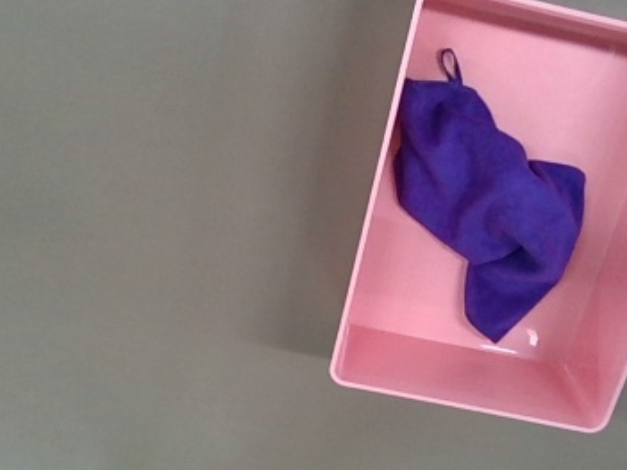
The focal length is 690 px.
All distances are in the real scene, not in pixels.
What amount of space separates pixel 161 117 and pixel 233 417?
309 millimetres

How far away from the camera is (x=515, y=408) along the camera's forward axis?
1.922ft

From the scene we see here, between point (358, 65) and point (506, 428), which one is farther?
point (506, 428)

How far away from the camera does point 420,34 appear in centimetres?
57.6

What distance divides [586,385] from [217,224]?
36.6 cm

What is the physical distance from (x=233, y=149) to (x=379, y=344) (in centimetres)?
22.2

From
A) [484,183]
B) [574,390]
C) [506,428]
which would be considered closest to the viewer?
[484,183]

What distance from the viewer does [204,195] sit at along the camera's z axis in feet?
2.066

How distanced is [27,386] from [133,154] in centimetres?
27.7

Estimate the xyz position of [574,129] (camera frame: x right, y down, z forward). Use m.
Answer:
(0.225, -0.091, 0.594)

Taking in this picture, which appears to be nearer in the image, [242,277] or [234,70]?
[234,70]

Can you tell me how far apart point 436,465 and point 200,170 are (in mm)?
387

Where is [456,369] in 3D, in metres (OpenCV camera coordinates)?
(0.131, 0.123, 0.625)

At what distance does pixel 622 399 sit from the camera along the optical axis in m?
0.676

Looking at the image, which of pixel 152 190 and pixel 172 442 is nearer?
pixel 152 190

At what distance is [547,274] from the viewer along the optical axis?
0.599 meters

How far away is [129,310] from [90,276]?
4.9cm

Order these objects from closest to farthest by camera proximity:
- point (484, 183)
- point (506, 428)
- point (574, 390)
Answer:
point (484, 183) < point (574, 390) < point (506, 428)

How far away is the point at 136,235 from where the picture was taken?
25.42 inches

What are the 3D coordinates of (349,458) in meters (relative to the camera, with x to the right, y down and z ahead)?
(0.038, 0.235, 0.714)

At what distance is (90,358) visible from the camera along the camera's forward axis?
0.692m

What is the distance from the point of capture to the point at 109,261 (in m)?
0.656

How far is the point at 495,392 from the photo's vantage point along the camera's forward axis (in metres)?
0.603
